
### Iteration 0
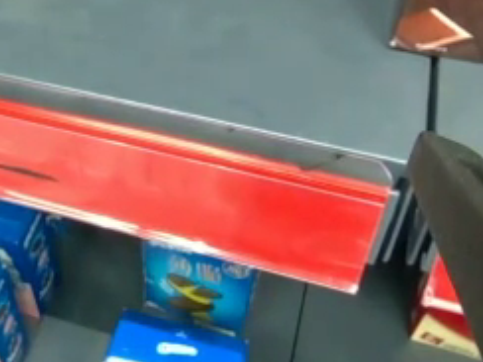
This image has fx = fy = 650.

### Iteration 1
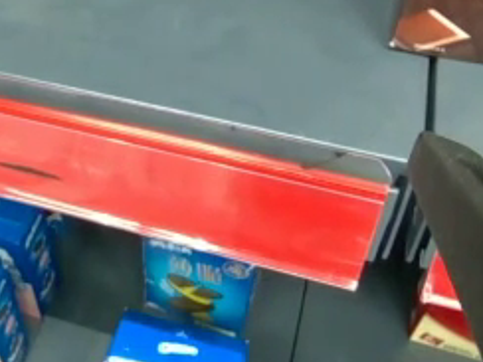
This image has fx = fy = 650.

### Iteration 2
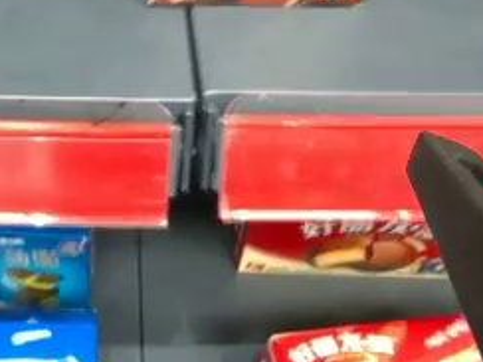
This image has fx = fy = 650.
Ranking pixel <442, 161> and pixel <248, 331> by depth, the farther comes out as pixel <248, 331>.
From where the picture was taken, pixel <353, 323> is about 63 cm away.
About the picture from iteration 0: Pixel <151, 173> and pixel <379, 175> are 7 cm apart.
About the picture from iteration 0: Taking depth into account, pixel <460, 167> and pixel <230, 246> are 12 cm apart.
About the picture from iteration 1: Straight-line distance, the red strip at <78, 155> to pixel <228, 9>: 9 cm.
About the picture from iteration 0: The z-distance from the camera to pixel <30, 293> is 53 cm.
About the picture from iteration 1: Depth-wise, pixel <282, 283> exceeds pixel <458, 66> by 39 cm.
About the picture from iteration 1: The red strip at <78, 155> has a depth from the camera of 23 cm.
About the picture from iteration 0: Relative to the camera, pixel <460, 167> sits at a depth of 12 cm.
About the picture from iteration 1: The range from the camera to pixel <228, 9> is 27 cm.
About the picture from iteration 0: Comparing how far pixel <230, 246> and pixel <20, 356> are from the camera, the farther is pixel <20, 356>.
